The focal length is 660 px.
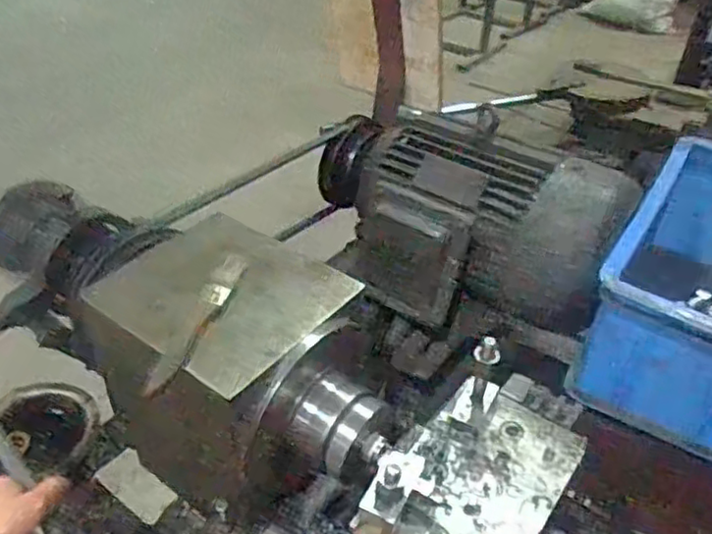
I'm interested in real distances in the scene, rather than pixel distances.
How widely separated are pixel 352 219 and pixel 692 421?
46.9 centimetres

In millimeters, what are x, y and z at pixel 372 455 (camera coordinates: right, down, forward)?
(13, 143, 498)

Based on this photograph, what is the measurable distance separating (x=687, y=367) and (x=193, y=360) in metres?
0.439

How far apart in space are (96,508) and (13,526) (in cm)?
22.7

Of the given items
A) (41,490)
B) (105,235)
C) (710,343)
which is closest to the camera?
(41,490)

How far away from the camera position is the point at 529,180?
0.720m

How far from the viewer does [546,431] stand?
21.85 inches

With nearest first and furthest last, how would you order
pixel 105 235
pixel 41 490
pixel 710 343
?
pixel 41 490, pixel 710 343, pixel 105 235

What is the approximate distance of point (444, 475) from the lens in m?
0.517

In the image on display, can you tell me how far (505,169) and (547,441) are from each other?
313mm

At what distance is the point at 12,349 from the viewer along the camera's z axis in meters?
0.936

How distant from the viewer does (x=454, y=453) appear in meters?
0.535

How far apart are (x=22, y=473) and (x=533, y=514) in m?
0.431

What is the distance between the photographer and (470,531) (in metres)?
0.484

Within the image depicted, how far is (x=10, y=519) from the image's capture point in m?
0.493

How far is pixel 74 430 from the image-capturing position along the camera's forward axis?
732 mm

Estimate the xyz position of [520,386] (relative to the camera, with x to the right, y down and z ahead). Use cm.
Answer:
(15.4, 11.2, 61.7)

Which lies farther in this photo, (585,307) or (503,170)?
(503,170)

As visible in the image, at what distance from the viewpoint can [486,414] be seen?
561 millimetres

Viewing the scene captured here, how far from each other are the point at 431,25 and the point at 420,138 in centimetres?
26.5

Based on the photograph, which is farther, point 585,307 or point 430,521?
point 585,307

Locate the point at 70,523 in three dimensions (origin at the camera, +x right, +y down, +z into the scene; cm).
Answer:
(-30.5, 27.4, 69.6)

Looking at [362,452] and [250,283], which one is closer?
[362,452]
